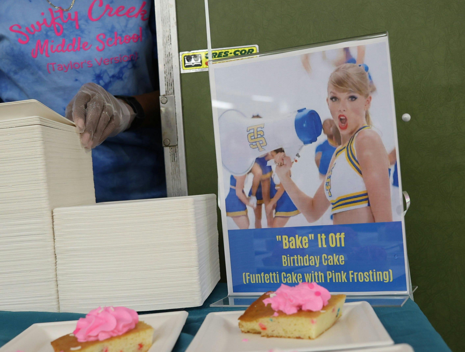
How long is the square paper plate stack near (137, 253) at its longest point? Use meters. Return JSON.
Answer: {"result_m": 0.175}
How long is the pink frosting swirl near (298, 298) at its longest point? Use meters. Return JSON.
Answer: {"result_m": 0.062}
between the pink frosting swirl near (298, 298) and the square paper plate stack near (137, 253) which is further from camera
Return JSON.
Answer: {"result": "square paper plate stack"}
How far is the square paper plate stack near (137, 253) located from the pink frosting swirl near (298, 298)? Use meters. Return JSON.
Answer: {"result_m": 0.199}
